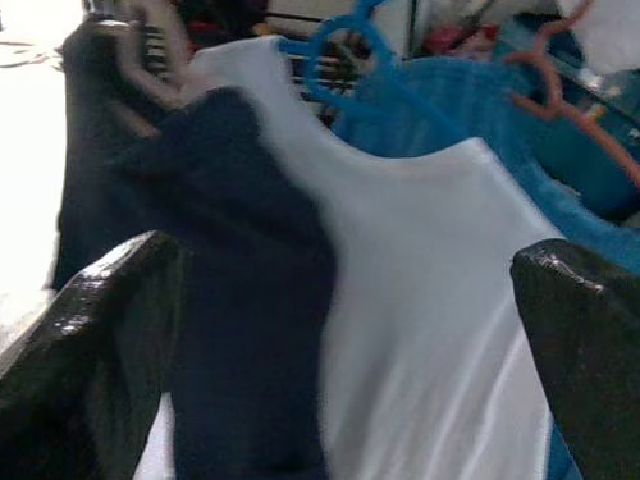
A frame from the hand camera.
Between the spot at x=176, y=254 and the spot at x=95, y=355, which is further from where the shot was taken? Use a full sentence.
Of the pair the spot at x=95, y=355 and the spot at x=176, y=254, the one farther out is the spot at x=176, y=254.
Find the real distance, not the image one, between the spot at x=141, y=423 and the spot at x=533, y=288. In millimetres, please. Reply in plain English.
Straight-line distance, the spot at x=141, y=423 to the spot at x=533, y=288: 72 millimetres.
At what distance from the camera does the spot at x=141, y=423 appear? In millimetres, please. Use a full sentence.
From the lens, the spot at x=141, y=423 is about 81 millimetres away.
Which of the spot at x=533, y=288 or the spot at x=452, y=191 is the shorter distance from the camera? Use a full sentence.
Looking at the spot at x=533, y=288 and the spot at x=452, y=191, the camera sits closer to the spot at x=533, y=288.
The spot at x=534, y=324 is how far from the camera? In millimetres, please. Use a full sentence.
Relative to the camera, the spot at x=534, y=324 sits at a depth of 97 millimetres.
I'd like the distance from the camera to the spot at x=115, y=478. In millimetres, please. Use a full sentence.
The distance between the lens and the spot at x=115, y=478 is 73 millimetres.
